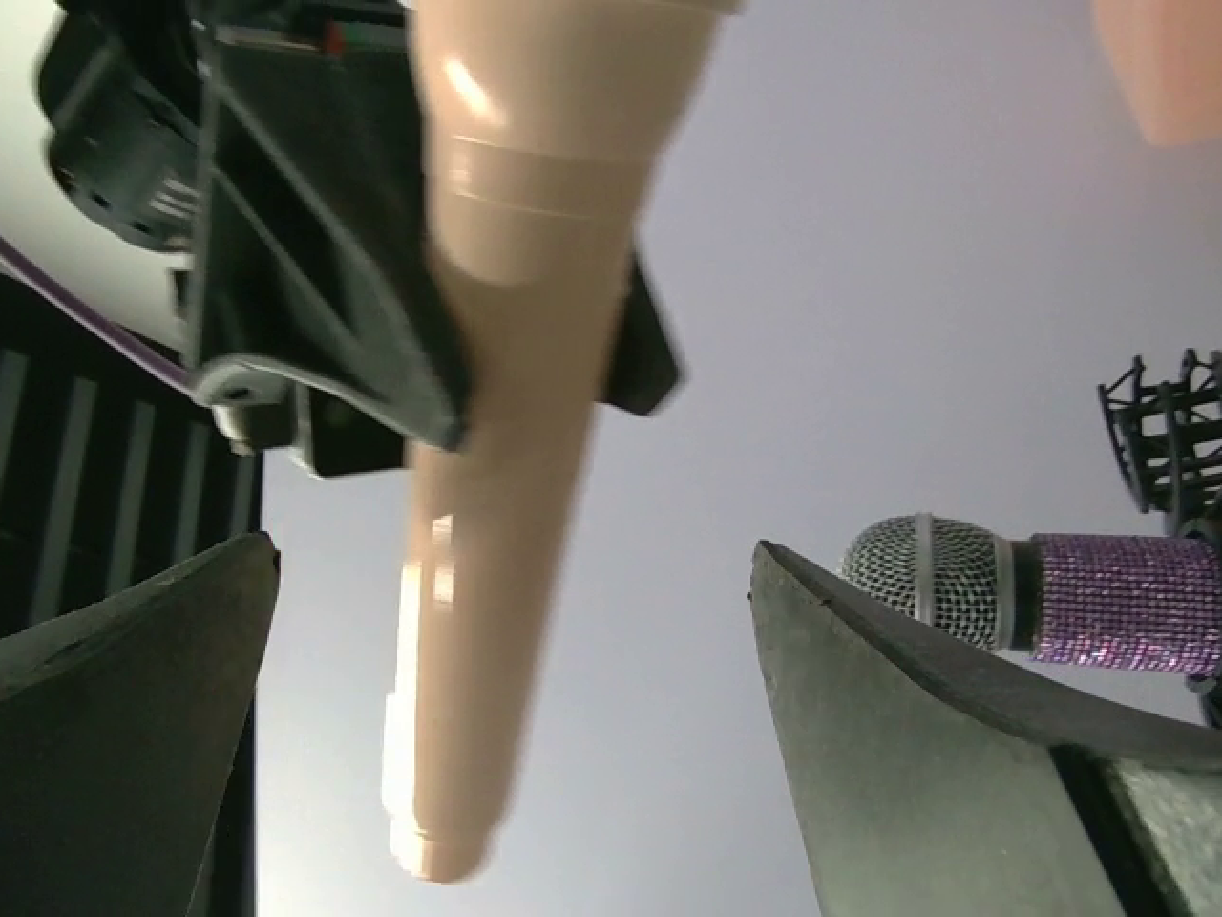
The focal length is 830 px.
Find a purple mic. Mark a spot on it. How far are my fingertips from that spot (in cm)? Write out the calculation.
Where the fingertips would meet: at (512, 560), depth: about 14.9 cm
Purple mic: at (1085, 600), depth: about 24.0 cm
Ahead = object depth - fingertip depth = 24.0 - 14.9 = 9.1 cm
Right of the fingertips: about 16.4 cm
Down from the fingertips: about 2.3 cm
Straight-line distance = sqrt(ahead^2 + right^2 + down^2) = sqrt(9.1^2 + 16.4^2 + 2.3^2) = 18.9 cm
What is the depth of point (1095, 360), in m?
0.677
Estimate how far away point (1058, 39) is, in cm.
73.0
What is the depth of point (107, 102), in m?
0.244
